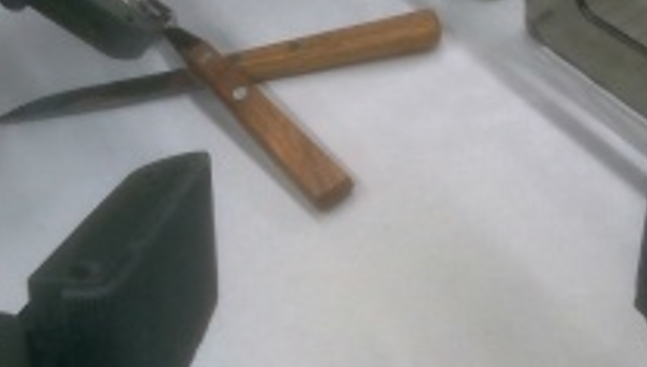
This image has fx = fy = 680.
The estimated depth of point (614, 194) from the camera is 22 cm.
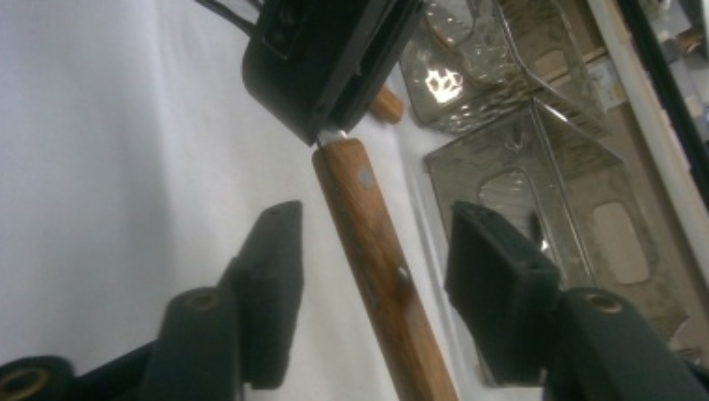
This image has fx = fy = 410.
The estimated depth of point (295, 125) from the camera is 9 cm.
